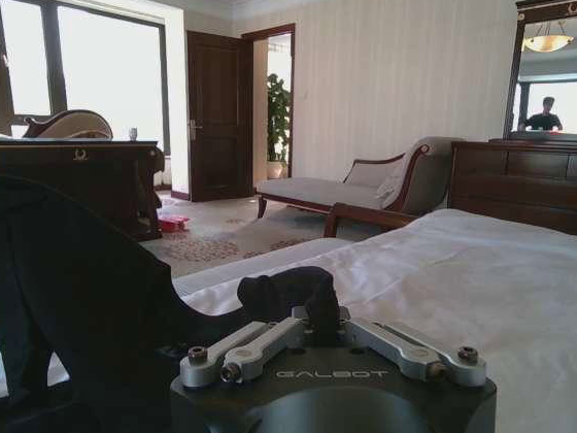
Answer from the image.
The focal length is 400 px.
Query: Which is further into the scene, the shirt at <67, 280> or the spot at <398, 207>?
Result: spot at <398, 207>
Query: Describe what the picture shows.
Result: A gripper marked GALBOT holds some black fabric beside a bed with white bedding, in a bedroom with a chaise longue, a dark wooden door, a plant and a mirror reflecting a person.
Query: Are the camera and the spot at <485, 90> separated by more than 5 ft?
Result: yep
Query: Depth comparison between the spot at <369, 63> and the spot at <472, 5>: which is farther?
Result: spot at <369, 63>
Query: what depth is the spot at <507, 119> at
(in feet) Roughly is fine.
Result: 10
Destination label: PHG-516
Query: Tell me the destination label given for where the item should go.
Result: The destination label is PHG-516.
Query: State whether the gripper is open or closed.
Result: The gripper appears to be closed on a piece of black fabric.
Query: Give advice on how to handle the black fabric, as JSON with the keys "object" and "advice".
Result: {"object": "black fabric", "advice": "Keep a firm grip on the fold, lift it slowly, and avoid snagging the cloth on the gripper's joints or the furniture."}
